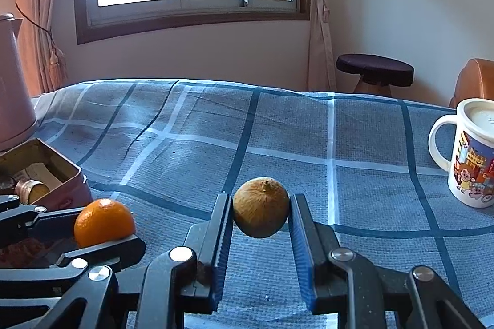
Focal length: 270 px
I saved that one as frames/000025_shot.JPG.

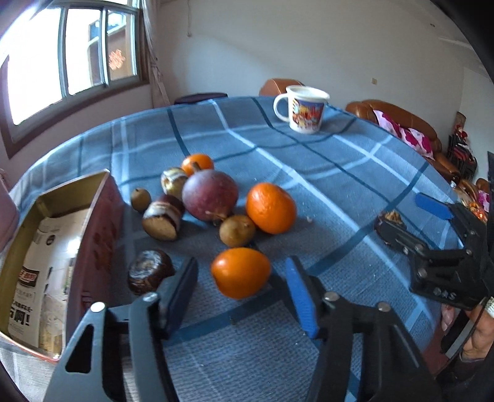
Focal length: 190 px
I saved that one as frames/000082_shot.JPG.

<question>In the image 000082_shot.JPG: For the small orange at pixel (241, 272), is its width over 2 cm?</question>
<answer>yes</answer>
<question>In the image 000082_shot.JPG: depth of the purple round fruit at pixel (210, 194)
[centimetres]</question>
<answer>Maybe 15.1 cm.</answer>
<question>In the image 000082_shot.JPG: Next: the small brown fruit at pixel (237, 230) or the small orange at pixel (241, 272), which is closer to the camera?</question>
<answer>I'd say the small orange.</answer>
